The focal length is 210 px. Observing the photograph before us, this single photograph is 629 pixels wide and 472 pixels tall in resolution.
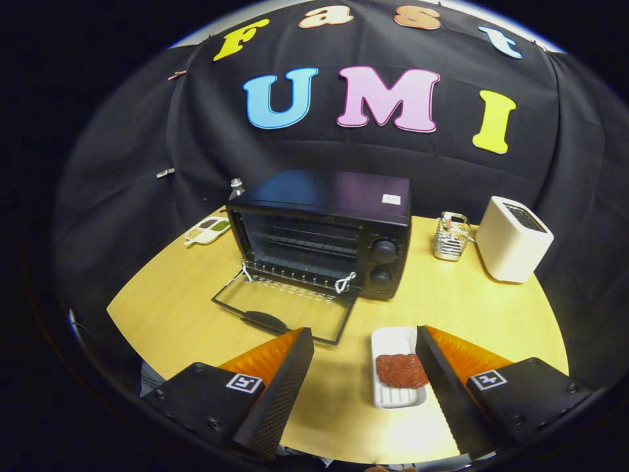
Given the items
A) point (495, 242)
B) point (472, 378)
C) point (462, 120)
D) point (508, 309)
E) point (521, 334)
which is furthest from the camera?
point (462, 120)

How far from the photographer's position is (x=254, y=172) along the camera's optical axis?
0.860 meters

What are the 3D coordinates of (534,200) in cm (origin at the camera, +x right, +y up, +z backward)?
(88.7, 19.1, -51.9)

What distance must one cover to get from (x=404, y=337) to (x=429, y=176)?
64.0cm

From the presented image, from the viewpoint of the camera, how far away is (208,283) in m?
0.461

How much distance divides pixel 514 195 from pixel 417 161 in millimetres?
441

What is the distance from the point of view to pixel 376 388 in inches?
8.35

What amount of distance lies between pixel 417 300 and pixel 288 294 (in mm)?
250

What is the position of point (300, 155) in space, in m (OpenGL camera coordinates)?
(-0.067, 0.354, -0.774)

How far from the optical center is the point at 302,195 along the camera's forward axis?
37.6 centimetres

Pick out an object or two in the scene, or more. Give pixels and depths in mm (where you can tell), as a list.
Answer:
- small wire holder [451,237]
- black toaster oven [330,229]
- white pop-up toaster [514,239]: 280 mm
- wooden table [481,308]: 300 mm
- white divided dish [207,229]: 657 mm
- white ribbed tray [394,340]: 261 mm

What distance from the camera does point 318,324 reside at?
340mm

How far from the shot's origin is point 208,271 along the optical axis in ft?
1.638

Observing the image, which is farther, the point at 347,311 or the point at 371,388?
the point at 347,311

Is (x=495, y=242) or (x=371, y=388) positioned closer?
(x=371, y=388)

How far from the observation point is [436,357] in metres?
0.082

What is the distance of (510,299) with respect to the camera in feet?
0.953

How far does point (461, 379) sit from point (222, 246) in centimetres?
62.2
